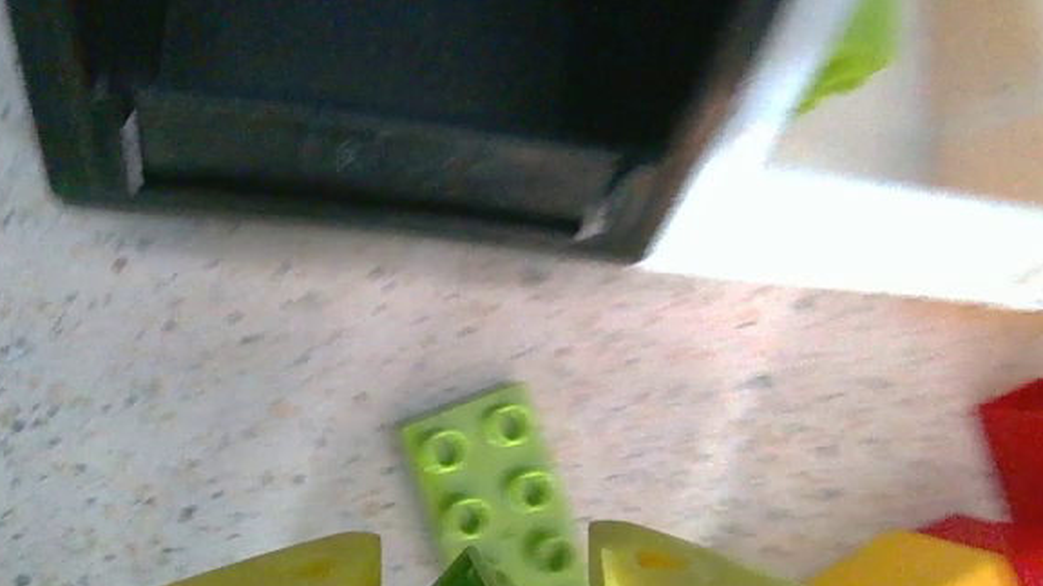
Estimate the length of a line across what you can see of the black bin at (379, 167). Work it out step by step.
True size ≈ 12.1 cm
Opposite edges: (22, 66), (757, 66)
Apparent size = 757 − 22 = 735 px
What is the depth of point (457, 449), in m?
0.160
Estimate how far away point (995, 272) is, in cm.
17.4
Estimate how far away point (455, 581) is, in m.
0.091
